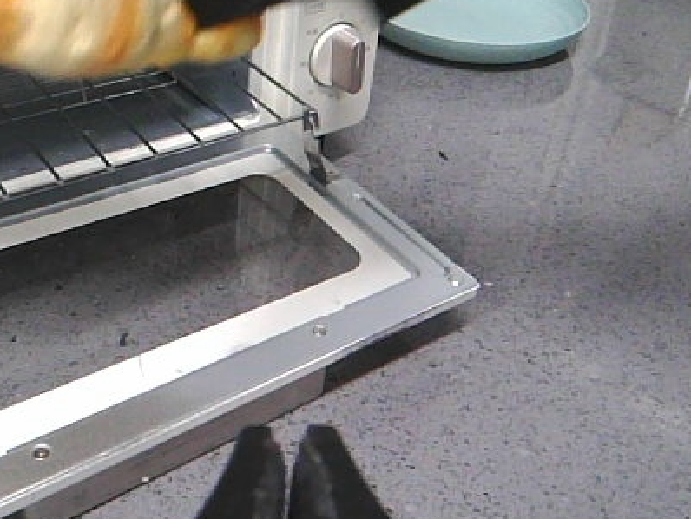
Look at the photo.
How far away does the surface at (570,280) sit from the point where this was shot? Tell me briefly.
Estimated at 459 mm.
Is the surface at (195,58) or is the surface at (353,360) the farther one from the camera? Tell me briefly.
That's the surface at (353,360).
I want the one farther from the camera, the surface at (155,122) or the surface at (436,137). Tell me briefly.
That would be the surface at (436,137).
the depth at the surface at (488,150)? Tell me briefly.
About 563 mm from the camera.
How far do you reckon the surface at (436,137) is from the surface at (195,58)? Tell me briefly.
Somewhere around 302 mm.
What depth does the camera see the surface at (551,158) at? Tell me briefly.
I'd estimate 560 mm.
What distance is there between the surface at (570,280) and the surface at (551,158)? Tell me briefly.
It comes to 127 mm.
